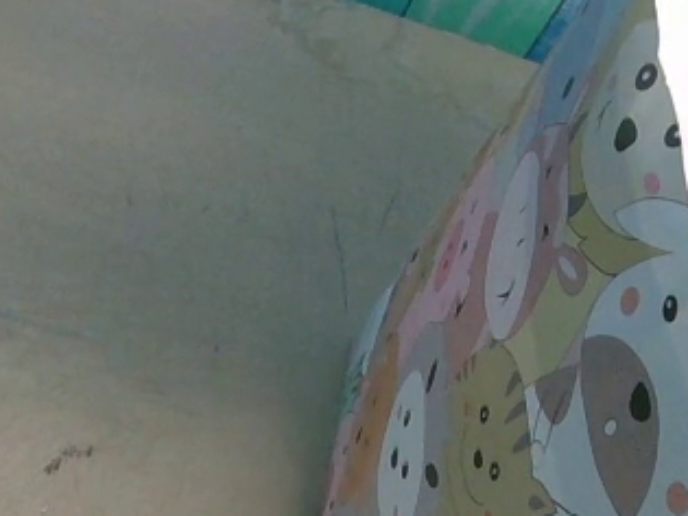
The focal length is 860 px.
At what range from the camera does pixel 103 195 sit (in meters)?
0.420

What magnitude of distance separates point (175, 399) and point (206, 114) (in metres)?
0.169

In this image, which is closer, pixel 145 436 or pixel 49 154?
pixel 145 436

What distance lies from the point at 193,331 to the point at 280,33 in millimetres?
214

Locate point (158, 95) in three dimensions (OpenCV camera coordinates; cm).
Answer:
(-9.9, -8.6, 46.7)

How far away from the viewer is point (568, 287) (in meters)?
0.173

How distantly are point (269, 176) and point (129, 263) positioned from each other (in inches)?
3.80

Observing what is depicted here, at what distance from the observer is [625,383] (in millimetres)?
148

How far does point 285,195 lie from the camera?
46.0 centimetres

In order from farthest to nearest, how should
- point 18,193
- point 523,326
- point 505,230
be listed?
point 18,193 > point 505,230 > point 523,326

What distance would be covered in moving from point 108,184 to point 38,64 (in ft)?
0.261

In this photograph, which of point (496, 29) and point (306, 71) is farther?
point (496, 29)

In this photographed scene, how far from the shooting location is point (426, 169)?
0.508 m

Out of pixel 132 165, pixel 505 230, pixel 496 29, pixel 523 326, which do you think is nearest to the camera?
pixel 523 326

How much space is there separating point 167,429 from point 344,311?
0.112 meters

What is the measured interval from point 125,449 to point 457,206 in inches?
6.94

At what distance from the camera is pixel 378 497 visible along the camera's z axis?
0.841 ft

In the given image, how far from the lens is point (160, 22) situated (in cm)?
49.6

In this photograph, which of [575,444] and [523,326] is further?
[523,326]

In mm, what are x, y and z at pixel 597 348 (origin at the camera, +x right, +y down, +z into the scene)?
(48, 17, 159)

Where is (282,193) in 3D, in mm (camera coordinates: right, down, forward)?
(-32, -33, 461)

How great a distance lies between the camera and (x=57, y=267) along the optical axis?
1.282 feet

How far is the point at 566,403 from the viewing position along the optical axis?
0.541 feet
